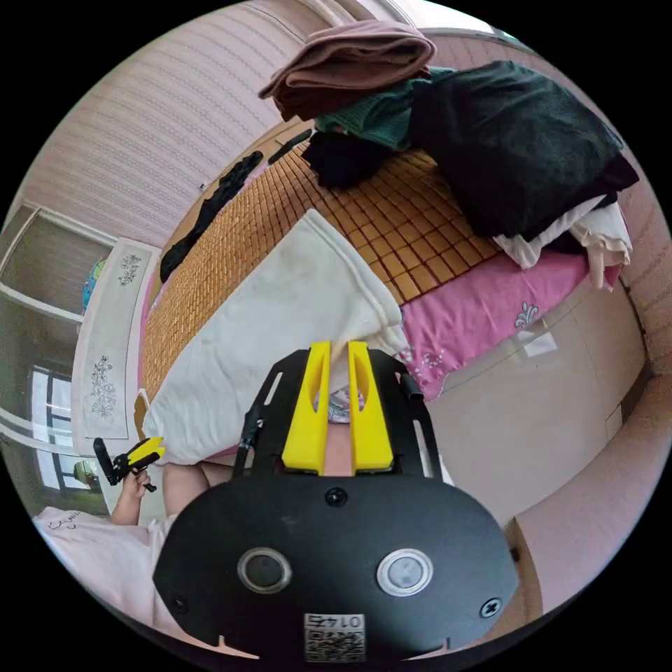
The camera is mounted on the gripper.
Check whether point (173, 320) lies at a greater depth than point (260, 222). yes
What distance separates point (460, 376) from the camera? ~64.2 centimeters
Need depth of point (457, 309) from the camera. ~21.9 centimeters
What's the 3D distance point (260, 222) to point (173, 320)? ~60.2 centimeters
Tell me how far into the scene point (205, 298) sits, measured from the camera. ~54.4 centimeters
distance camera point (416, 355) ~23.9 centimeters
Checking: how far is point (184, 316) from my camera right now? ~61.3 centimeters
